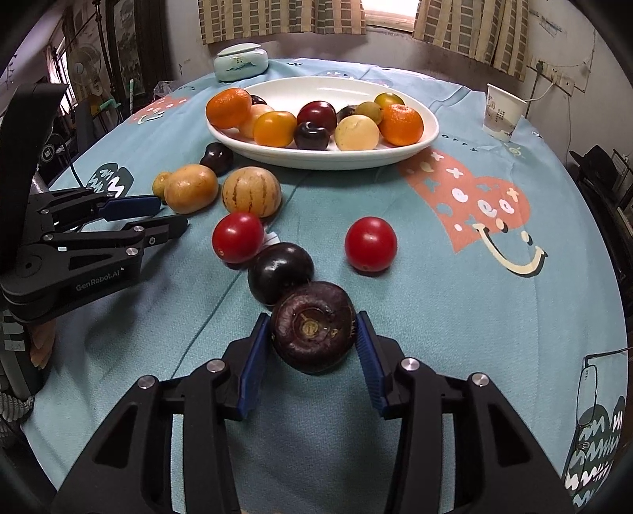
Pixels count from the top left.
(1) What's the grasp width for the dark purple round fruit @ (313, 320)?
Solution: 3.7 cm
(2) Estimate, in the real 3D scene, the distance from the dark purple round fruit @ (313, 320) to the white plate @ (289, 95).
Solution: 33.1 cm
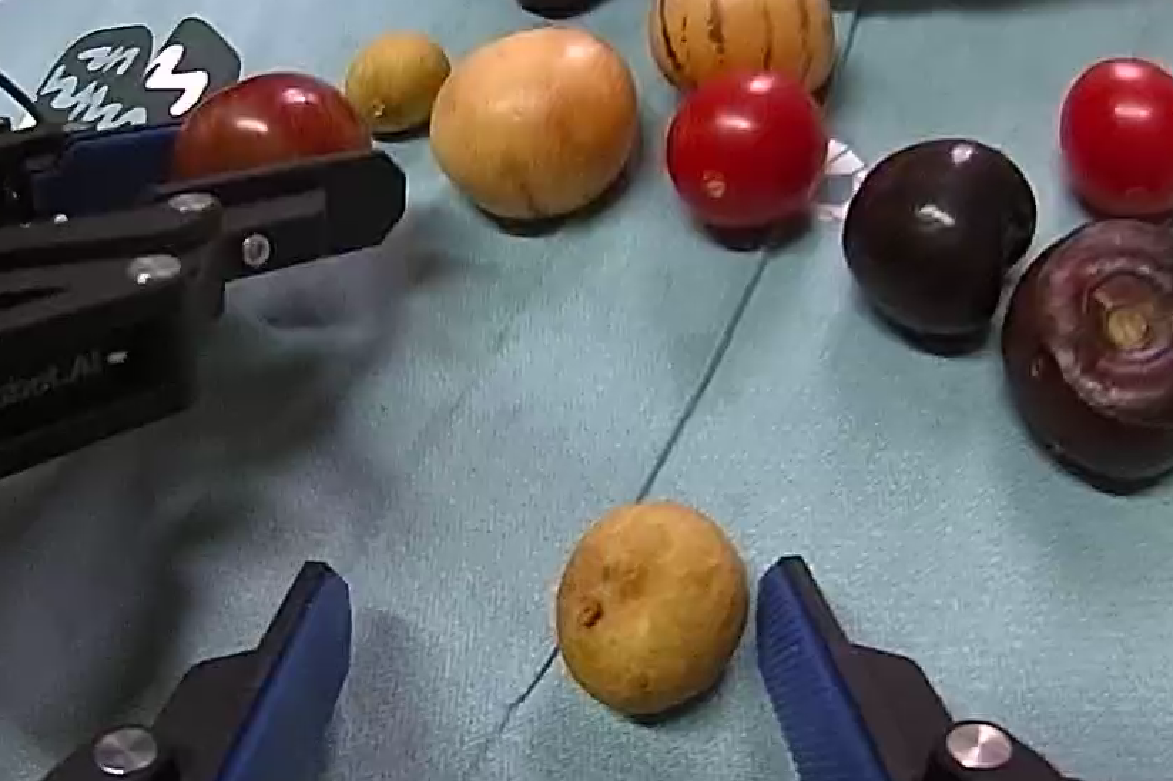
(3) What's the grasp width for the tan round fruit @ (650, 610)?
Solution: 2.5 cm
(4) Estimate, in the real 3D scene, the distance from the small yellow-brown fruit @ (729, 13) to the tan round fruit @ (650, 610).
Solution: 12.0 cm
